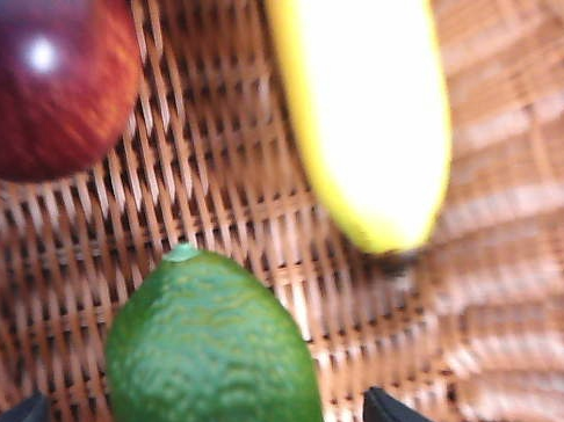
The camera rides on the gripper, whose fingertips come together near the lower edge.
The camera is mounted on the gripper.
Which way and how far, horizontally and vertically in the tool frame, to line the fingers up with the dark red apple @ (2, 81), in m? Left: 0.045 m and up: 0.071 m
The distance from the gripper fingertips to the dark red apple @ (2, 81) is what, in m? 0.085 m
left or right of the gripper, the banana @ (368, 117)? Right
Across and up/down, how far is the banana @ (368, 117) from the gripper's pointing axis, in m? Right: 0.040 m and up: 0.062 m
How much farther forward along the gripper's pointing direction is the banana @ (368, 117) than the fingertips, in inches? 1.4 in
